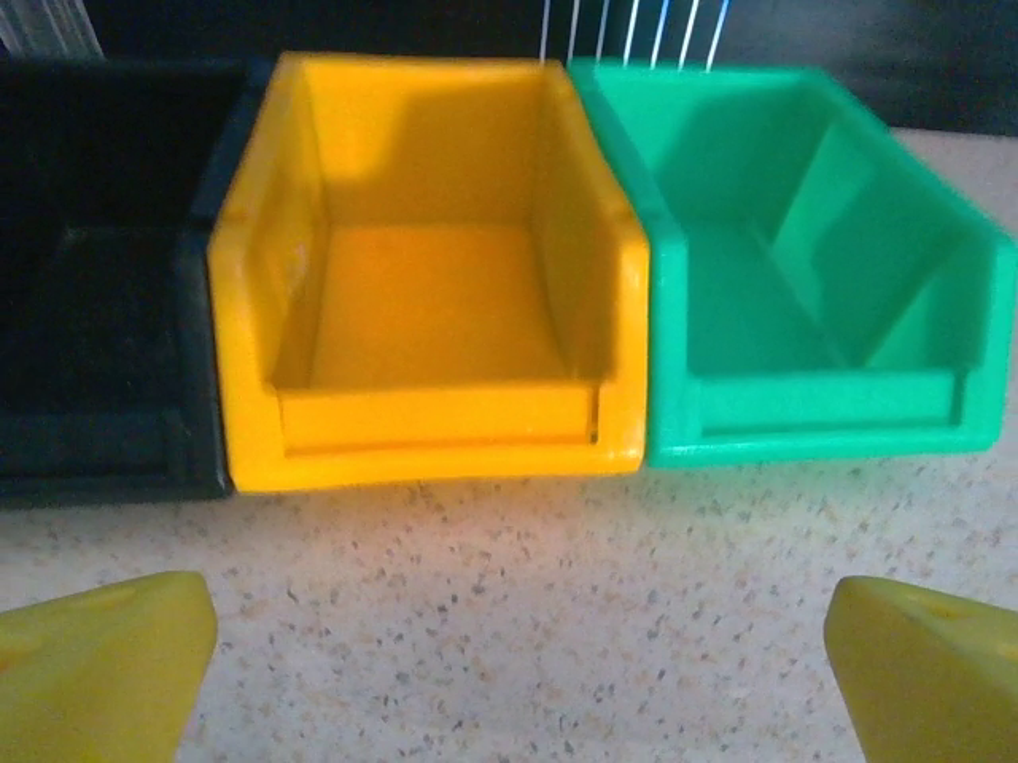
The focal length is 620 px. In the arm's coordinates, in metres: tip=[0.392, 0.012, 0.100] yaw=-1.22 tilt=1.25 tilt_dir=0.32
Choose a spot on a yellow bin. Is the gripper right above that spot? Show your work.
Yellow bin: pixel (433, 253)
Spot straight below the gripper: (489, 760)
Gap right in the image ≈ -0.035 m
Gap up in the image ≈ 0.211 m
Image right, in the arm's axes = (cos(yaw), sin(yaw)) = (cos(-1.22), sin(-1.22)) = (0.344, -0.939)
Image up, in the arm's axes = (-sin(yaw), cos(yaw)) = (0.939, 0.344)
Move = gap right × image right + gap up × image up = -0.035 × (0.344, -0.939) + 0.211 × (0.939, 0.344) = (0.186, 0.105) m
Goal = tip + move = (0.392, 0.012) + (0.186, 0.105) = (0.578, 0.117) m
Length of the move = √(0.186² + 0.105²) = 0.214 m
Lined up (within 0.02 m)? 0.214 ≥ 0.02, so no
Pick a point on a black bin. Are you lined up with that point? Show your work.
Black bin: pixel (118, 150)
Spot straight below the gripper: (489, 760)
Gap right in the image ≈ -0.173 m
Gap up in the image ≈ 0.217 m
Image right, in the arm's axes = (cos(yaw), sin(yaw)) = (cos(-1.22), sin(-1.22)) = (0.344, -0.939)
Image up, in the arm's axes = (-sin(yaw), cos(yaw)) = (0.939, 0.344)
Move = gap right × image right + gap up × image up = -0.173 × (0.344, -0.939) + 0.217 × (0.939, 0.344) = (0.144, 0.237) m
Goal = tip + move = (0.392, 0.012) + (0.144, 0.237) = (0.536, 0.249) m
Length of the move = √(0.144² + 0.237²) = 0.277 m
Lined up (within 0.02 m)? 0.277 ≥ 0.02, so no
